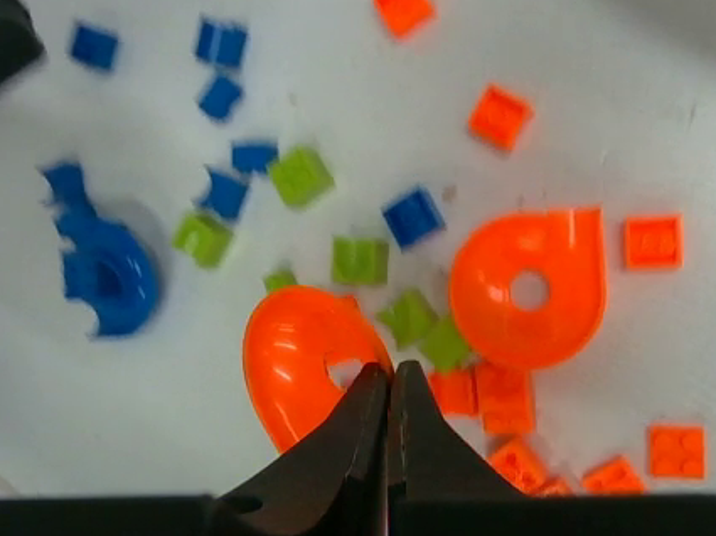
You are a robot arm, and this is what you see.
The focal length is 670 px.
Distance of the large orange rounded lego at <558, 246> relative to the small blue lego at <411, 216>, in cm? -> 5.1cm
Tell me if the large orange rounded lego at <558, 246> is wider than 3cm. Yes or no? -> yes
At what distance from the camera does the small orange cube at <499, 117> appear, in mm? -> 212mm
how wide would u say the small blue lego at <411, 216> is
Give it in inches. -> 0.7in
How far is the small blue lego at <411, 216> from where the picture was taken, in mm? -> 223mm
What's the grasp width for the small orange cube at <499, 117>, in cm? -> 1.7cm
